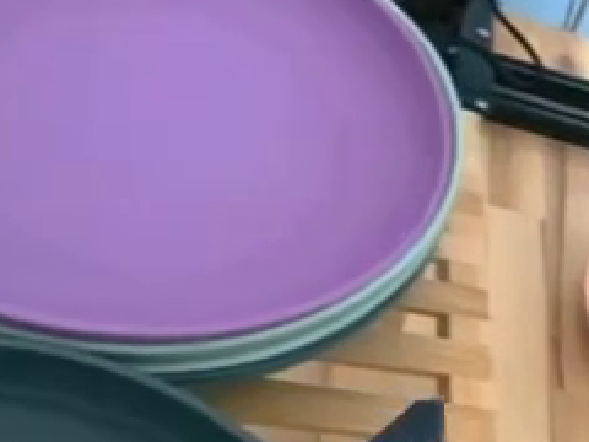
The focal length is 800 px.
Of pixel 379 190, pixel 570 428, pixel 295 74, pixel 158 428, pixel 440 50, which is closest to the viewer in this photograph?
pixel 158 428

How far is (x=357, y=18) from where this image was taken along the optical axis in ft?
1.041

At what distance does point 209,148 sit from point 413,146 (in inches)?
2.66

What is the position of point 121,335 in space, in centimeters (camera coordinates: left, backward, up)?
(4.0, -20.6, -2.8)

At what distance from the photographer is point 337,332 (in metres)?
0.230

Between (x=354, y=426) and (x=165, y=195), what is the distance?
92 millimetres

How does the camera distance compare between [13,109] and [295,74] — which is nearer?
[13,109]

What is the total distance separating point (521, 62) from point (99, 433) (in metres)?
0.582

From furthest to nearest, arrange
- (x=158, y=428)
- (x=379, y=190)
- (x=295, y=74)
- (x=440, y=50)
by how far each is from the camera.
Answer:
(x=440, y=50) > (x=295, y=74) > (x=379, y=190) > (x=158, y=428)

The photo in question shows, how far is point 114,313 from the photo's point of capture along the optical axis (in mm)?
221

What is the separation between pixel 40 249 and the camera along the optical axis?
23.6 centimetres

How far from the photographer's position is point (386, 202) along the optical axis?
0.260 meters

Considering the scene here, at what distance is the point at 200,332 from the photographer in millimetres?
208

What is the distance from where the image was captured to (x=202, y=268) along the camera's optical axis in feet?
0.785

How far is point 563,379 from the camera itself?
483 millimetres

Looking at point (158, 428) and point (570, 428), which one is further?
point (570, 428)

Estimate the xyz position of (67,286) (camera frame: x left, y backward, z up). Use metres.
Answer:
(0.058, -0.227, -0.018)

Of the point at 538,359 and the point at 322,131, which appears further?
the point at 538,359

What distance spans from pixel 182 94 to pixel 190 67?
1.4 cm

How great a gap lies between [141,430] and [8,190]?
8.5 cm

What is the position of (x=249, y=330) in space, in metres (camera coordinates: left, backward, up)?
(0.011, -0.211, -0.028)

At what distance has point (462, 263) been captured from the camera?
1.000 ft
